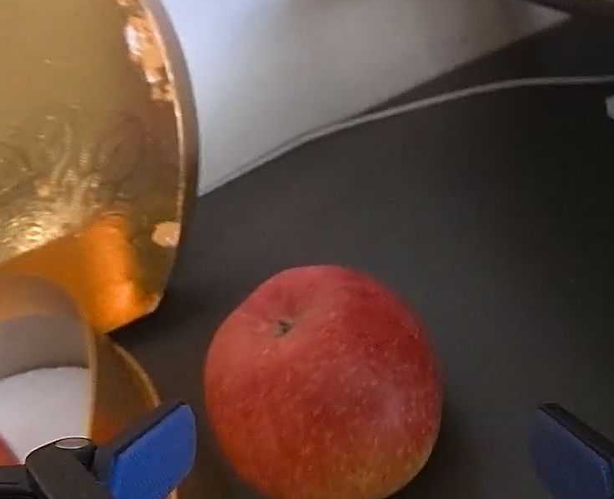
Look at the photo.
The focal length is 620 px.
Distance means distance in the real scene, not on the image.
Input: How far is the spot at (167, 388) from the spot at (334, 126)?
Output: About 9.7 in.
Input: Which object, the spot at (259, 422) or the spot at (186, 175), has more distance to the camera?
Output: the spot at (186, 175)
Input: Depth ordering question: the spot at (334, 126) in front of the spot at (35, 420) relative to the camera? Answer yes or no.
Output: No.
